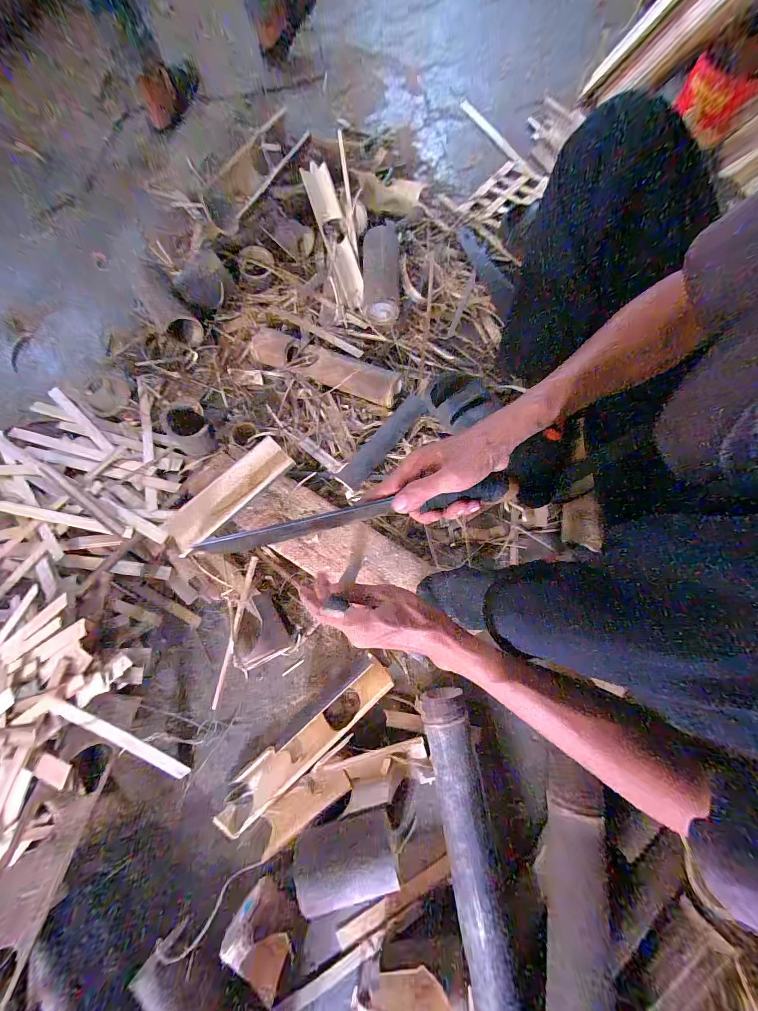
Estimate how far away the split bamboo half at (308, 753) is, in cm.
51.3
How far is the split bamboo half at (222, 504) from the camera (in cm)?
56.9
